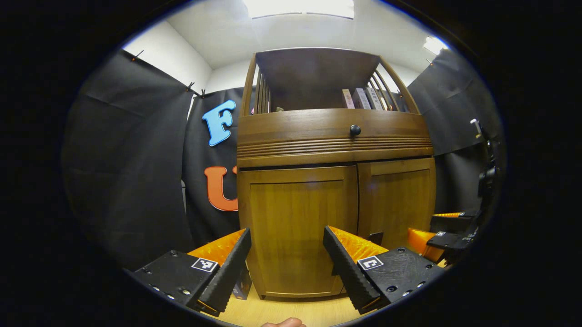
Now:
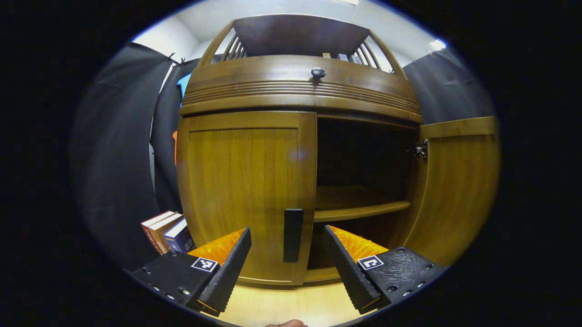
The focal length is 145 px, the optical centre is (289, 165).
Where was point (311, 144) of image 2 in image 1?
[353, 191]
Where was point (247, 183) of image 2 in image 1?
[305, 224]
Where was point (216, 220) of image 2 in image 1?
[276, 252]
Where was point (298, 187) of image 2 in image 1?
[345, 223]
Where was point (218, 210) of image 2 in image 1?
[279, 246]
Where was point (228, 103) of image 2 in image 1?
[285, 161]
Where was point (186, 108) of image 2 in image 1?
[243, 161]
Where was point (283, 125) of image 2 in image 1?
[332, 178]
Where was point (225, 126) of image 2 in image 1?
[284, 180]
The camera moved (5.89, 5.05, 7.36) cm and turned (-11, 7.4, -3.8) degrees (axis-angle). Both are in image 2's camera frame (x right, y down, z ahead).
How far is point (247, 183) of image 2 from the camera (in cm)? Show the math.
Same point in image 1: (305, 224)
Lens distortion: too large to triangulate
Depth ≈ 23.2 cm
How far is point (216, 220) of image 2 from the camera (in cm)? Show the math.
Same point in image 1: (276, 252)
Lens distortion: too large to triangulate
Depth ≈ 23.8 cm
